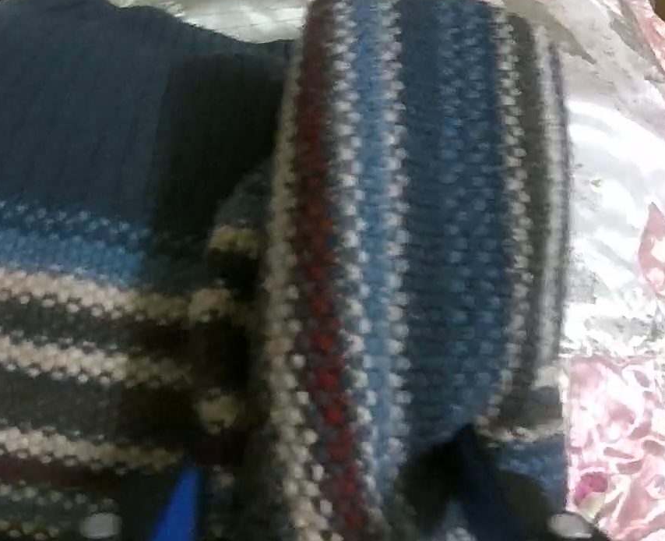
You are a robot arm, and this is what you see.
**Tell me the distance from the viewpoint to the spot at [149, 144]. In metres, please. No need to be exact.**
0.15

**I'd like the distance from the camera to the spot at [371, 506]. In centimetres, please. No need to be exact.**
10

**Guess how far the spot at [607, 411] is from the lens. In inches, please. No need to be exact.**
9

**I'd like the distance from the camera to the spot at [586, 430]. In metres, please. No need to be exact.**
0.23

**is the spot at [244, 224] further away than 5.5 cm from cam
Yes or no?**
Yes

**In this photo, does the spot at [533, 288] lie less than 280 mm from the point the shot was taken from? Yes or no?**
Yes

